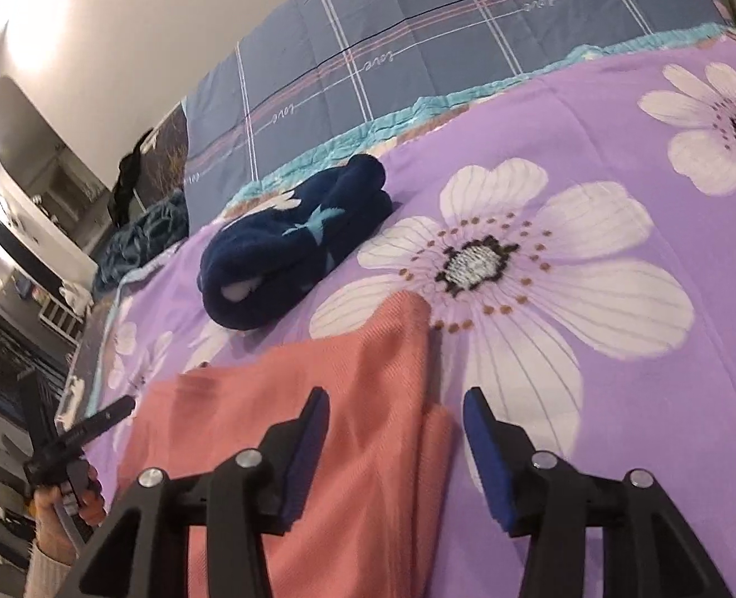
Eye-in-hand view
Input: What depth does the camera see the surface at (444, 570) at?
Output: That's 0.104 meters.
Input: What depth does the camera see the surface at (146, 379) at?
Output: That's 0.478 meters.
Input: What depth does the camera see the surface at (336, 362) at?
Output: That's 0.190 meters.
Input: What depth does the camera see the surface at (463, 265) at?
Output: That's 0.205 meters.
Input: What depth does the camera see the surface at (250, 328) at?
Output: That's 0.303 meters.
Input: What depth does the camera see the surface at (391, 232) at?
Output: That's 0.288 meters.
